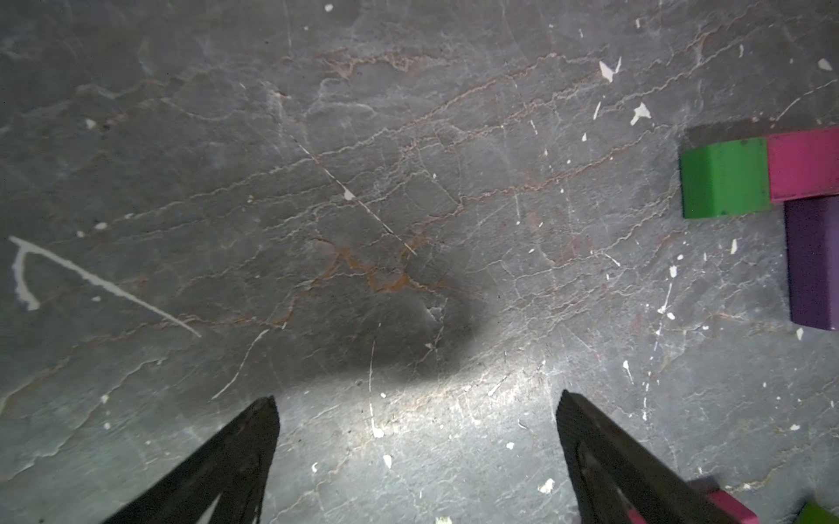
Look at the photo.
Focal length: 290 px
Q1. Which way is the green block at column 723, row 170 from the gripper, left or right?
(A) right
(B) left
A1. (A) right

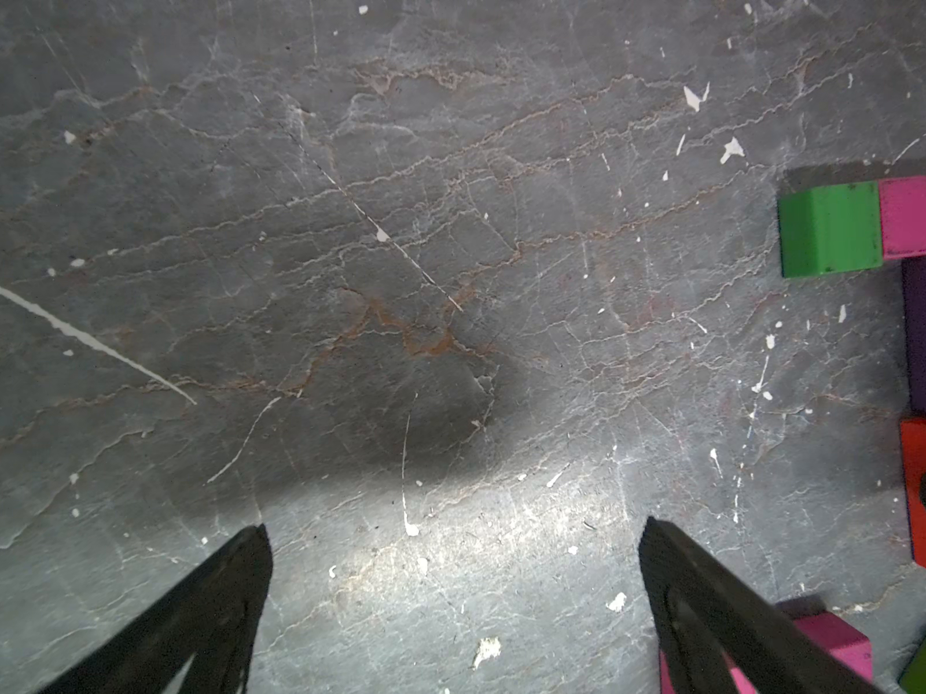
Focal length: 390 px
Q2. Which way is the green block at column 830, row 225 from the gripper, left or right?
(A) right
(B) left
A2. (A) right

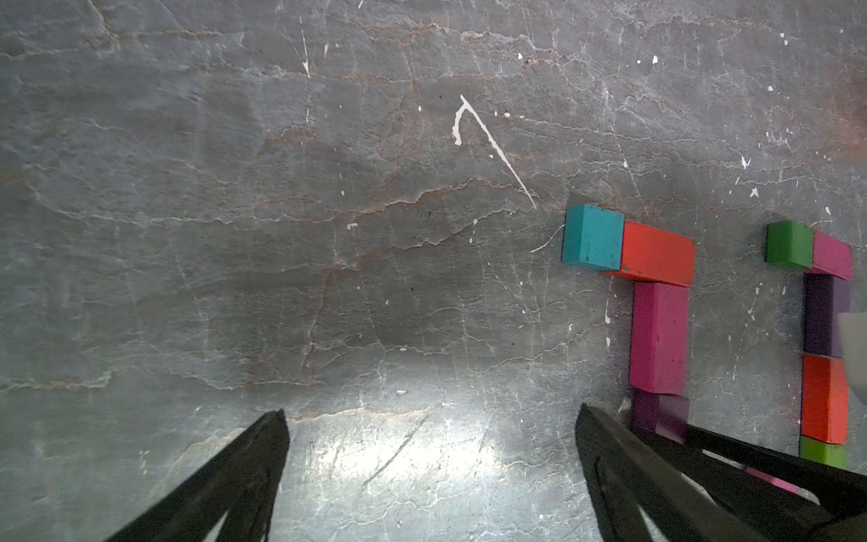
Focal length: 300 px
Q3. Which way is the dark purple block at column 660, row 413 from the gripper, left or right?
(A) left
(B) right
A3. (B) right

